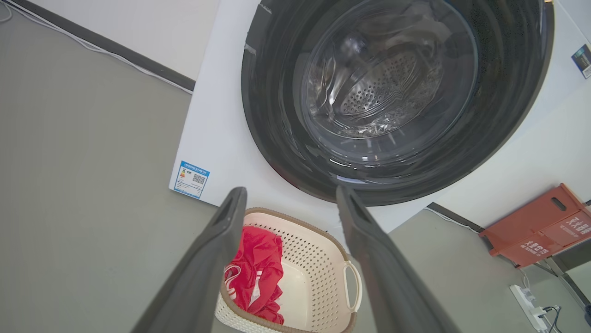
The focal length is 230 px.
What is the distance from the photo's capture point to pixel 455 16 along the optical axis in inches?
12.39

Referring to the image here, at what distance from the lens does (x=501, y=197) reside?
1.187 m

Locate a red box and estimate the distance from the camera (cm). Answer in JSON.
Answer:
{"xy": [536, 226], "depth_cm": 112.8}

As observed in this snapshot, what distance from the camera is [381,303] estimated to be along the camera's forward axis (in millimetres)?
63

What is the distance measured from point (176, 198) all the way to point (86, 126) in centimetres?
33.7

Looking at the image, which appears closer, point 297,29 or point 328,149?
point 297,29

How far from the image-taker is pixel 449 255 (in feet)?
3.489

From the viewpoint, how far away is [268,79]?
0.373m

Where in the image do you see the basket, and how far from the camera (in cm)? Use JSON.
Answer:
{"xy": [319, 264], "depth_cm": 59.8}

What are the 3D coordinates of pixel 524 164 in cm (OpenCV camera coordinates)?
(110.4, 2.2, 103.5)

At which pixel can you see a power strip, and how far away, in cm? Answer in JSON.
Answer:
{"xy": [526, 300], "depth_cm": 103.5}

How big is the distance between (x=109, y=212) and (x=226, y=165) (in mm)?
284

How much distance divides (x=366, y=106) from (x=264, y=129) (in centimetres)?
21.2

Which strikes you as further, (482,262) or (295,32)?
(482,262)

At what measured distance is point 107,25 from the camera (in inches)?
34.94

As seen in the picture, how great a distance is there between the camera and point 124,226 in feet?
1.628

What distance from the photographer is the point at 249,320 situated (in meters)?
0.365

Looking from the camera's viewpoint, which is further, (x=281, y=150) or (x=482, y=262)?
(x=482, y=262)

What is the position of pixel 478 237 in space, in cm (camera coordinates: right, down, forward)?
(113.1, 47.6, 134.4)

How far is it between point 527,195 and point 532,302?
1.776ft
